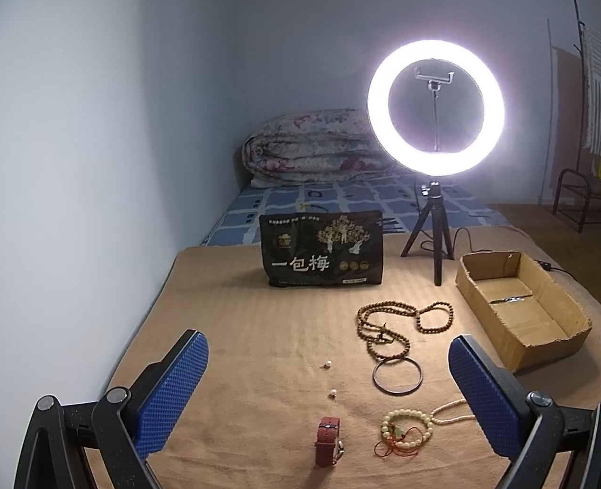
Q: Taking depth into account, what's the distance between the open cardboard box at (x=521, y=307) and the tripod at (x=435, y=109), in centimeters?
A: The segment joining the open cardboard box at (x=521, y=307) and the tripod at (x=435, y=109) has a length of 40.4cm.
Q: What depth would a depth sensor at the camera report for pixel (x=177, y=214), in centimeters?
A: The distance between the camera and pixel (x=177, y=214) comes out to 72.8cm.
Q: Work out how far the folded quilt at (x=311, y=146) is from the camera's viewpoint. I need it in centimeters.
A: Looking through the camera, the folded quilt at (x=311, y=146) is about 123.3cm away.
